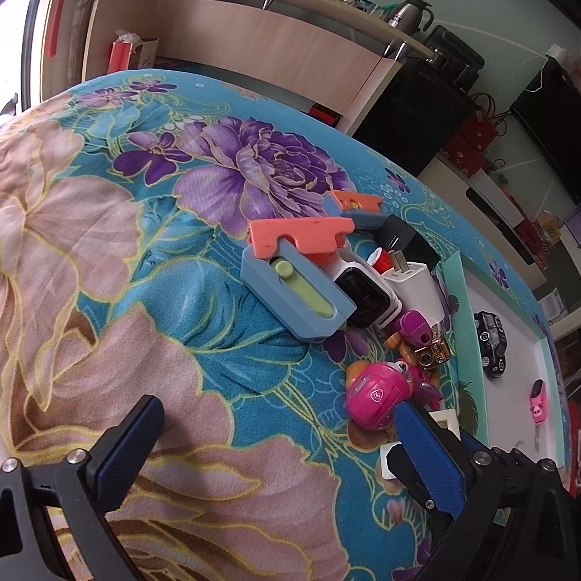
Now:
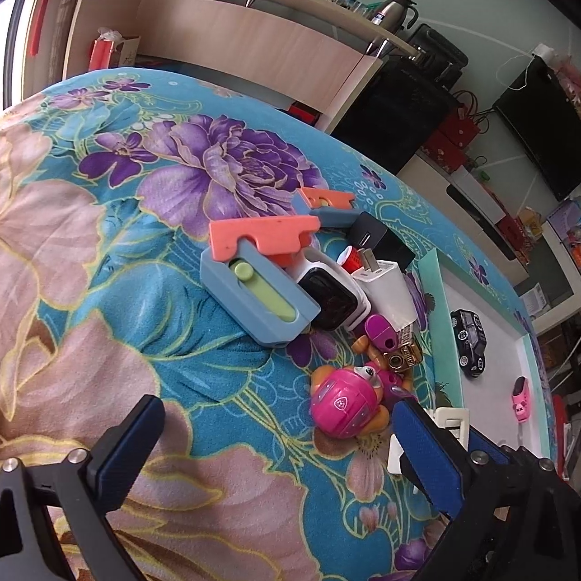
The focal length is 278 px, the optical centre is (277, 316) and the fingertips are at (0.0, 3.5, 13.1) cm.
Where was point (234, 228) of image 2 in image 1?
[273, 227]
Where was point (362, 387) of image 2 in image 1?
[397, 380]
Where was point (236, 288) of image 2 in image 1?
[277, 284]
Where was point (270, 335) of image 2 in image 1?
[310, 331]
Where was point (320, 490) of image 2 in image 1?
[352, 481]
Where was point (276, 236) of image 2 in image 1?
[313, 236]
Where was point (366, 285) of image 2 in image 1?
[397, 286]
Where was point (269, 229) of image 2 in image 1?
[307, 229]
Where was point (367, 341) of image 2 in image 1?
[399, 338]
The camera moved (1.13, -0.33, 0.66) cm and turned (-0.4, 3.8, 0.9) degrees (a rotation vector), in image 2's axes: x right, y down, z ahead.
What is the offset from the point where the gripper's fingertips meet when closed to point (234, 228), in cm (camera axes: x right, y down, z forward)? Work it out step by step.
In image 1: (273, 227)
Lens distortion: too large to triangulate
Depth ≈ 15.4 cm
Right of the camera ≈ -2.5 cm
Down from the camera ≈ -5.1 cm
Offset = (right, down, depth) − fingertips = (-2.5, -5.1, 15.4) − (0.0, 3.5, 13.1) = (-2.5, -8.6, 2.3) cm
If I closed now, would that point be between the fingertips? no
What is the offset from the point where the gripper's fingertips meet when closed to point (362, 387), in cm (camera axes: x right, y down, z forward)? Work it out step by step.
In image 1: (397, 380)
Lens distortion: too large to triangulate
Depth ≈ 12.3 cm
Right of the camera ≈ 4.0 cm
Down from the camera ≈ 3.3 cm
Offset = (right, down, depth) − fingertips = (4.0, 3.3, 12.3) − (0.0, 3.5, 13.1) = (4.0, -0.2, -0.8) cm
If I closed now, would that point be between the fingertips? maybe
